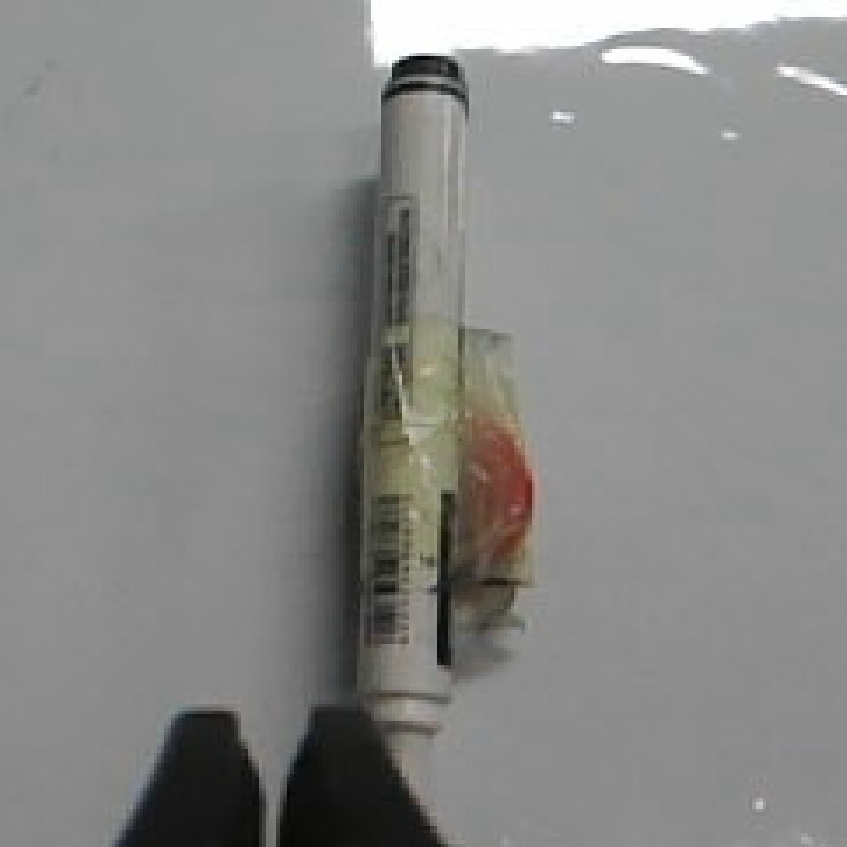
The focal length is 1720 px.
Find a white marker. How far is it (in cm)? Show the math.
Pixel: (414, 386)
Edge pixels: (366, 425), (457, 427)
Size in the image = sqrt((457 - 366)^2 + (427 - 425)^2) = 91 px
Actual size: about 1.5 cm
Depth = focal length * actual size / size in the image = 1720 * 1.5 / 91 = 28.4 cm
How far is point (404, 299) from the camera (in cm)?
28.7
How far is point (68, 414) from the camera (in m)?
0.304
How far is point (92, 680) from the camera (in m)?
0.289
